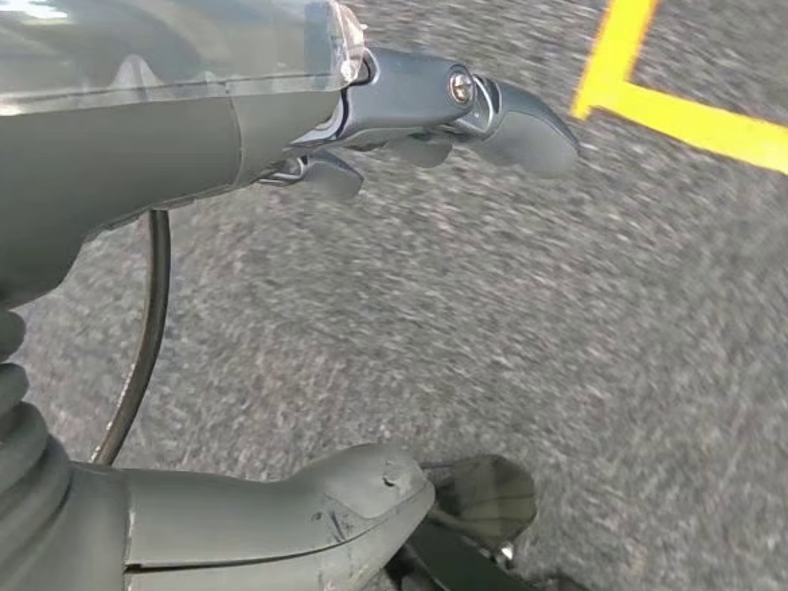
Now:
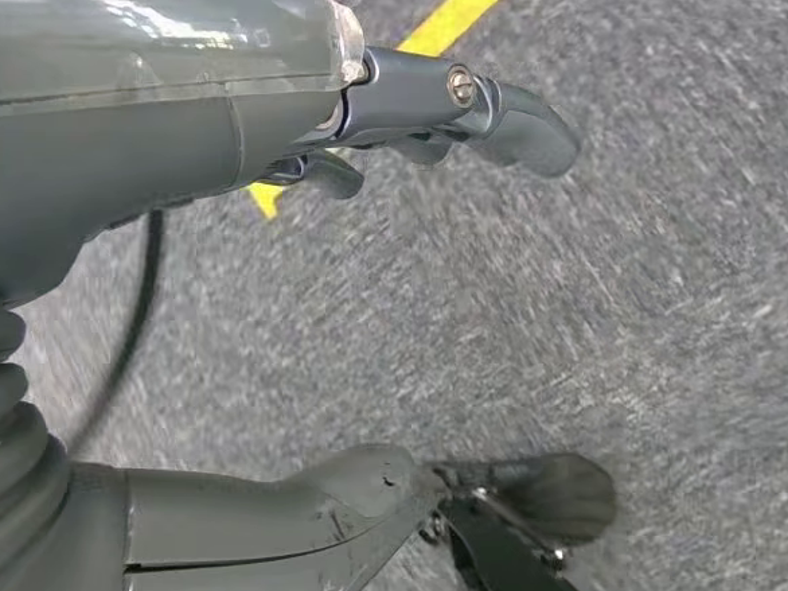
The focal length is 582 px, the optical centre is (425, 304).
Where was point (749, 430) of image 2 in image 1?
[664, 441]
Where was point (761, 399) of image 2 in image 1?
[669, 415]
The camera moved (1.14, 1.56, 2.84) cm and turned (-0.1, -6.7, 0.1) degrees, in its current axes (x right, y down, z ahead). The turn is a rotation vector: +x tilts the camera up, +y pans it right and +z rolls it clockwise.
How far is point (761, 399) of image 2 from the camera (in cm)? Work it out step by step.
In image 1: (669, 415)
Lens distortion: small
With the camera's turn undone = (669, 415) rotated by (0.1, 6.7, -0.1) degrees = (754, 420)
Parallax in y = 420 − 399 = 21 px
Pixels from centre = 420 − 304 = 116 px
Depth = (focal length × move down − pixels from centre × move ahead) ÷ parallax = (582 × 1.56 − 116 × 2.84) ÷ 21 = (907.92 − 329.44) ÷ 21 = 578.48 ÷ 21 = 27.5 cm
